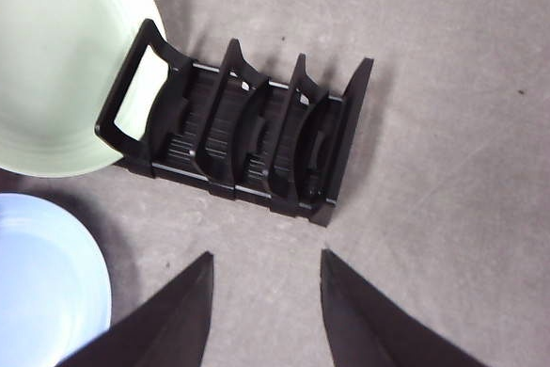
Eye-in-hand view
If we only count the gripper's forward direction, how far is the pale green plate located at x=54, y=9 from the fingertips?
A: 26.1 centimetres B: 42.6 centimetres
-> A
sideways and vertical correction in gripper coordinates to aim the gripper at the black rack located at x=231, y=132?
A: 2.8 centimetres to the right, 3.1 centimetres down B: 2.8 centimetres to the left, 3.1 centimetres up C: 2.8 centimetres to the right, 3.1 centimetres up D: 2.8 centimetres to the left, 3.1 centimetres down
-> D
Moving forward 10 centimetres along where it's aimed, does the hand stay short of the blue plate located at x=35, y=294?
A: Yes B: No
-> A
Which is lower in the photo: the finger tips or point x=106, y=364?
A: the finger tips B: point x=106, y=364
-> B
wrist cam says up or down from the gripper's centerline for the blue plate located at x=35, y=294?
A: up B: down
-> B
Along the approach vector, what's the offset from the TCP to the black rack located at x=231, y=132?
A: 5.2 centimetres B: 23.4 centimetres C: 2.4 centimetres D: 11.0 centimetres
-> B
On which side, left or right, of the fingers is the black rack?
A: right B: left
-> B
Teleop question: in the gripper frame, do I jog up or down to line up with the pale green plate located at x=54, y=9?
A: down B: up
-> B
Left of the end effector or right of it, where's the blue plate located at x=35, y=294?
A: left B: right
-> A
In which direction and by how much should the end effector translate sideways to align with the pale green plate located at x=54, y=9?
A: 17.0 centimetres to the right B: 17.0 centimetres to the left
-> B
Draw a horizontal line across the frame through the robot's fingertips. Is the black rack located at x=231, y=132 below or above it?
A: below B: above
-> B
